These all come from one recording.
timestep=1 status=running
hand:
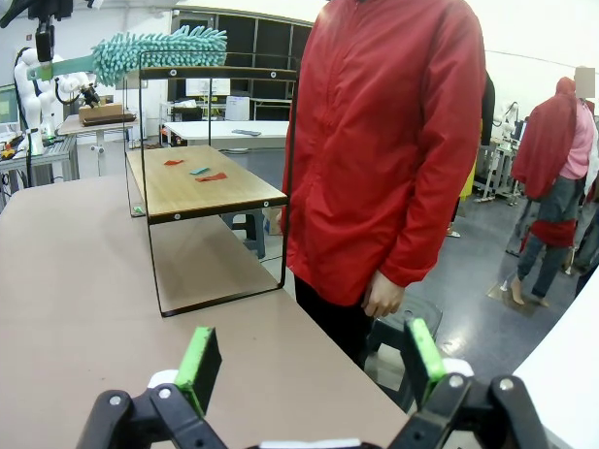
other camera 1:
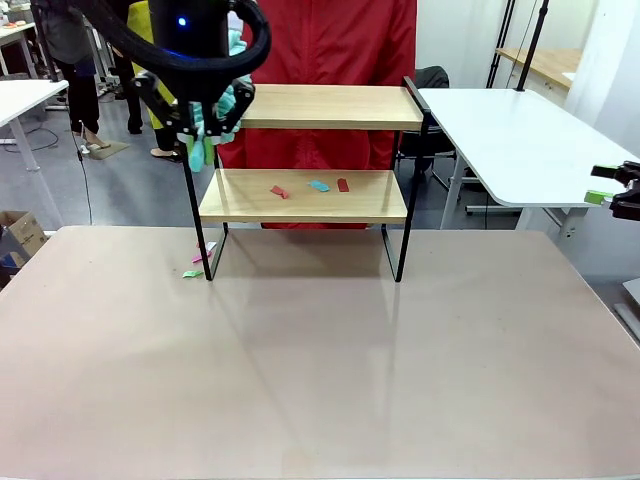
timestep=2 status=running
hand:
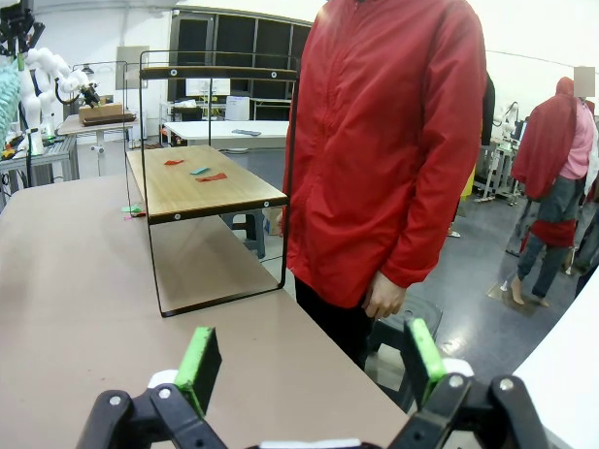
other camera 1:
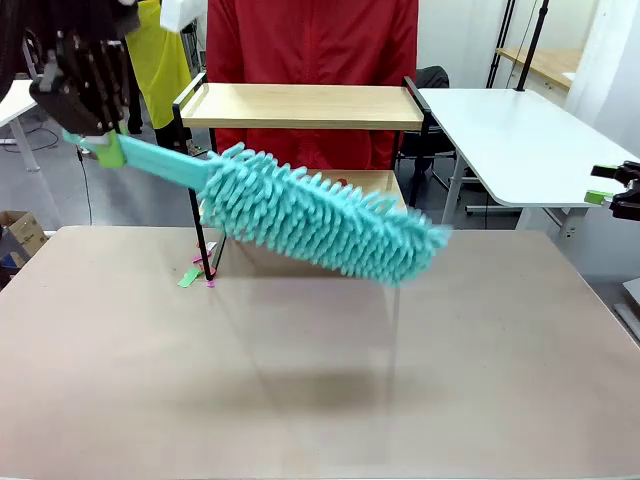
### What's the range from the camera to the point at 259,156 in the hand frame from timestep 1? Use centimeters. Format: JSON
{"value_cm": 432.5}

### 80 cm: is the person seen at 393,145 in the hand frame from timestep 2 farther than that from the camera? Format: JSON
{"value": false}

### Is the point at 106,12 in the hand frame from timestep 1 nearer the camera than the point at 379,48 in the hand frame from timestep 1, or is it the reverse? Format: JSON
{"value": "point at 379,48 in the hand frame from timestep 1"}

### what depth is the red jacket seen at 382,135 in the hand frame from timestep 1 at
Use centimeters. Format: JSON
{"value_cm": 54.0}

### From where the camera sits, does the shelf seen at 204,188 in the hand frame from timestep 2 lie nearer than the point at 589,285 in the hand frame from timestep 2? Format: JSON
{"value": true}

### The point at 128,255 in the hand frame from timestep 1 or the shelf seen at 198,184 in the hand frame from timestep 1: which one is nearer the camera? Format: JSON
{"value": "shelf seen at 198,184 in the hand frame from timestep 1"}

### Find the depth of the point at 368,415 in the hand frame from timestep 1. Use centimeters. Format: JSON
{"value_cm": 35.3}

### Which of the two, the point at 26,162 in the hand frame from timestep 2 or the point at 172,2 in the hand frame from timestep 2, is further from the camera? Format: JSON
{"value": "point at 172,2 in the hand frame from timestep 2"}

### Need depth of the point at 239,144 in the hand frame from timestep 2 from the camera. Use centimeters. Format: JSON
{"value_cm": 187.3}

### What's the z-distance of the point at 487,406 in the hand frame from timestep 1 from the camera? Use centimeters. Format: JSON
{"value_cm": 8.1}

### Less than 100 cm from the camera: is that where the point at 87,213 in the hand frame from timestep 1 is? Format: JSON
{"value": true}

